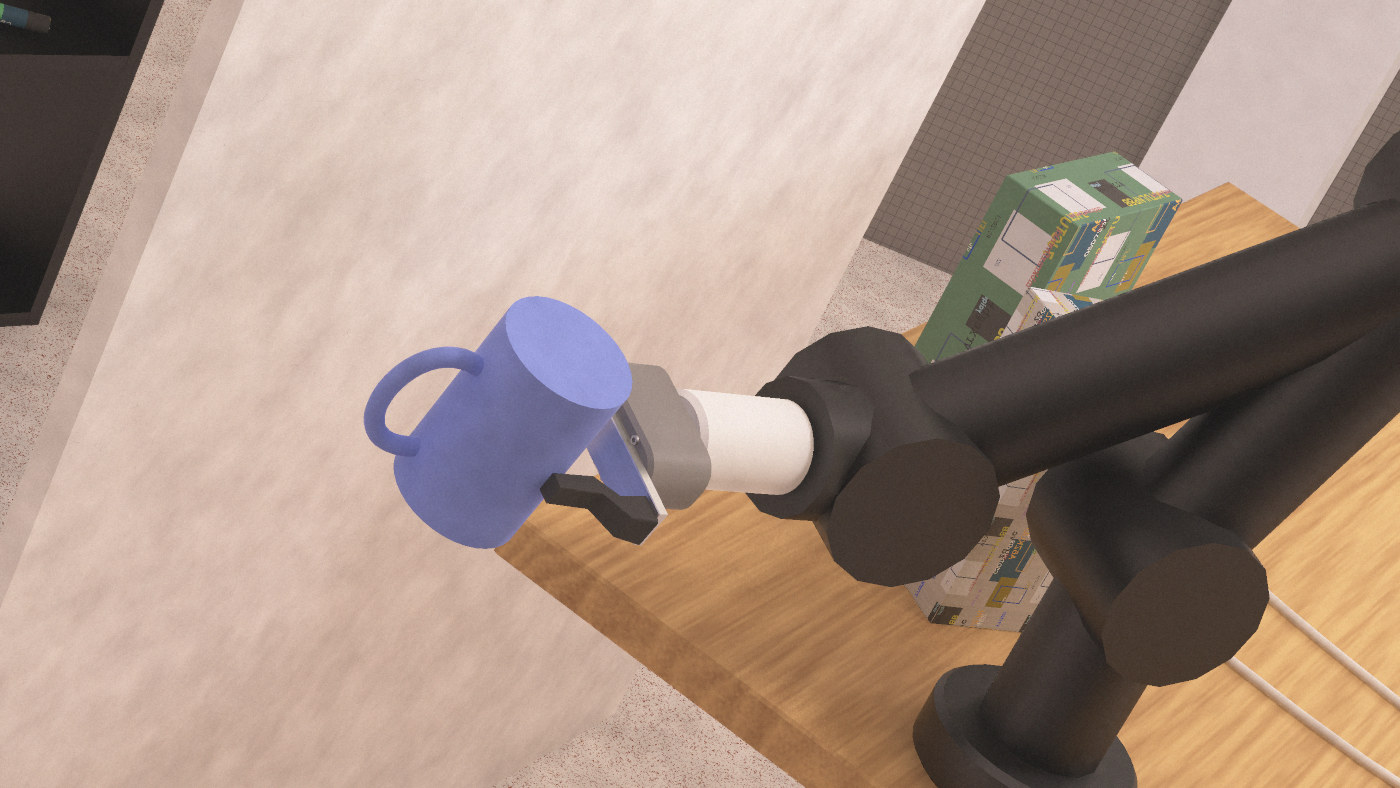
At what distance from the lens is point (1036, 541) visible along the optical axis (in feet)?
5.673

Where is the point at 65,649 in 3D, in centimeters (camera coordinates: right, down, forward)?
(-41.7, 16.8, 209.4)

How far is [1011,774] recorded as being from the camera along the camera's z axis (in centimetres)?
170.8

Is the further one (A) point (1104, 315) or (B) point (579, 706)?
(B) point (579, 706)

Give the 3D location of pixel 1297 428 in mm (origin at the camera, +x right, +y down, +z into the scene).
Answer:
(308, 18, 1642)

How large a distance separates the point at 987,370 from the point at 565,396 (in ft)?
0.922

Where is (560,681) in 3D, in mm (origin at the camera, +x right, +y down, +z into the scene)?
(-132, 273, 3020)

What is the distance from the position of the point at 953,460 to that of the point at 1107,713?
0.181 metres

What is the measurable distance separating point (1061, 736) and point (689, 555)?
24.9cm

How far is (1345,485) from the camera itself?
232.4 cm

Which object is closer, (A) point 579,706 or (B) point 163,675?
(B) point 163,675

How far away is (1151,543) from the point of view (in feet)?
5.392

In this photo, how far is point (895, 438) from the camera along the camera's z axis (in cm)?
162.2

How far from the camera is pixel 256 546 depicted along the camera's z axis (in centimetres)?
225.0

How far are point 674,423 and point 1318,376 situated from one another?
339 mm

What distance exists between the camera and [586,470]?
107.39 inches

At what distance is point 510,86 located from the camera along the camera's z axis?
2.146m

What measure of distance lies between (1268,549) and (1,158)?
1694 millimetres

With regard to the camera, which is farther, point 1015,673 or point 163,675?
point 163,675

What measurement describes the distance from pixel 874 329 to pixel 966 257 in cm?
32.8

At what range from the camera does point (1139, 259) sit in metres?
2.094

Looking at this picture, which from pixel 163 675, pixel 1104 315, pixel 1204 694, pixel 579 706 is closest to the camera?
pixel 1104 315

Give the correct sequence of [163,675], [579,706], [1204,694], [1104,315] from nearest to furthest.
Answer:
[1104,315], [1204,694], [163,675], [579,706]
